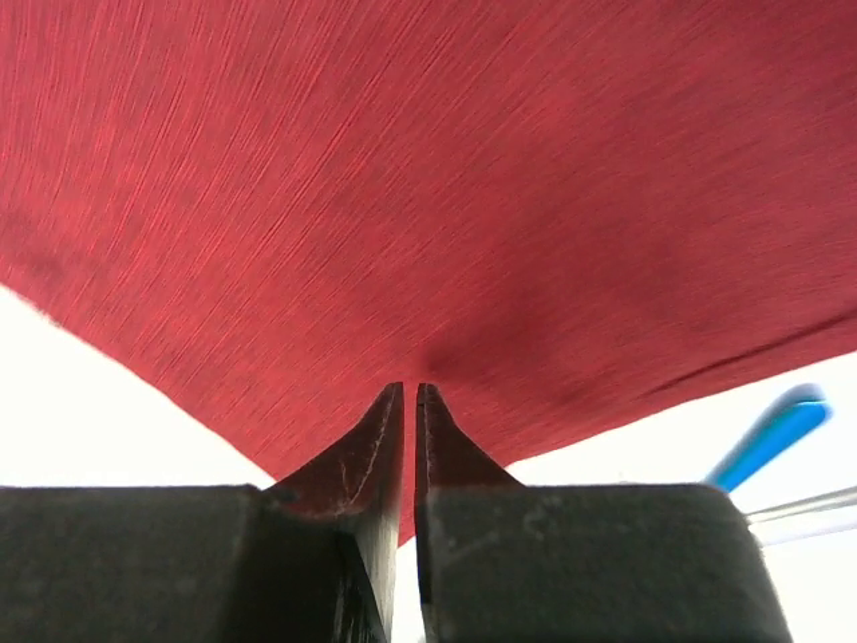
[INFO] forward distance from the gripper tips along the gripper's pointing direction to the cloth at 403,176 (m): 0.022
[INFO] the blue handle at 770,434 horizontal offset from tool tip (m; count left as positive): -0.097
